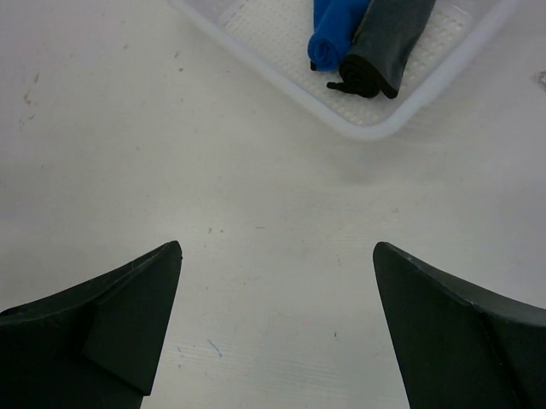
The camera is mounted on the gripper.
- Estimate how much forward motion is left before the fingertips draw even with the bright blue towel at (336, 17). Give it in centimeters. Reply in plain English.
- The remaining forward travel before the fingers are even with the bright blue towel at (336, 17) is 30.8 cm.
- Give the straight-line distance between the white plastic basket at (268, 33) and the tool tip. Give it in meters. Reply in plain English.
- Straight-line range from the fingertips to the white plastic basket at (268, 33): 0.381 m.
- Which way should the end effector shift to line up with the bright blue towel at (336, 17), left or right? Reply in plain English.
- With respect to the fingers, the bright blue towel at (336, 17) is located on the right.
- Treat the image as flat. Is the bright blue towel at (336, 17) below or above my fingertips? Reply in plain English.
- The bright blue towel at (336, 17) appears above the fingertips in the image.
